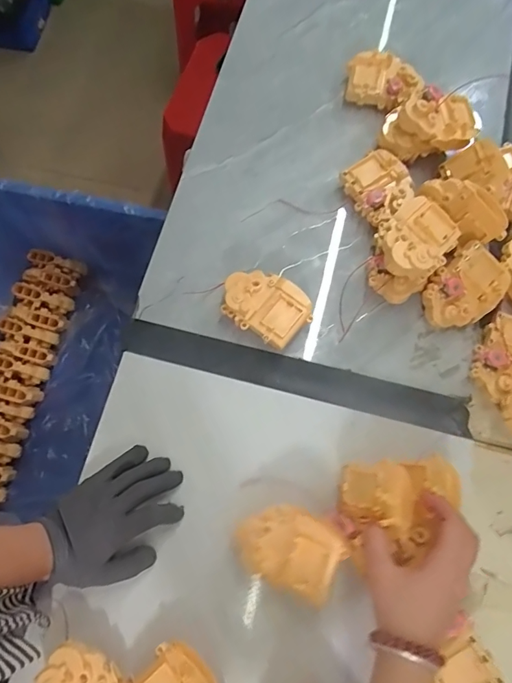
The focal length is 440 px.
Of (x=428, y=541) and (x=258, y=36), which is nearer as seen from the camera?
(x=428, y=541)

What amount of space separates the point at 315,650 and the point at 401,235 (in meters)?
0.42

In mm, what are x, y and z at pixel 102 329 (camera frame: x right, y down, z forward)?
(-283, -22, 812)

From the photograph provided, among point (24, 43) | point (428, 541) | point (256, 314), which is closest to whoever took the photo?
point (428, 541)

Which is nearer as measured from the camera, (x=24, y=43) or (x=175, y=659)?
(x=175, y=659)

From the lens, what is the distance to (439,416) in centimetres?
48.1

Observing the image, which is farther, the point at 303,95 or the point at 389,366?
the point at 303,95

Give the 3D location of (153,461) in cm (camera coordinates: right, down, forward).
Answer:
(-10.9, 12.8, 46.8)

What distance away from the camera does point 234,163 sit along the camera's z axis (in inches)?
23.09

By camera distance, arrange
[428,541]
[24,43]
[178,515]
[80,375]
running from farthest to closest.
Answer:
1. [24,43]
2. [80,375]
3. [178,515]
4. [428,541]

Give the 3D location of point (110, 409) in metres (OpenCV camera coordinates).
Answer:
(-0.163, 0.076, 0.493)

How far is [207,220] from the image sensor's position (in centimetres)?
55.9

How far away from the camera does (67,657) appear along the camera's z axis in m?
0.40

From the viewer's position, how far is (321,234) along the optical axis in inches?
21.75

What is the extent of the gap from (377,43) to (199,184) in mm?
354

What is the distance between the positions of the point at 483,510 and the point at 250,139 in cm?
53.1

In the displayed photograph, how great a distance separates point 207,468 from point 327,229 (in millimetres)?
323

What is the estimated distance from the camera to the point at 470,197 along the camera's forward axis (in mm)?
488

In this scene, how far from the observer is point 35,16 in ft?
5.14

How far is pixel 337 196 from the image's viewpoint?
56.4cm

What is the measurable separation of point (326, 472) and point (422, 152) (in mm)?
414

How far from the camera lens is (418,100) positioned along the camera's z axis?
52.2 centimetres

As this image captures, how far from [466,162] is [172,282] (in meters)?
0.38
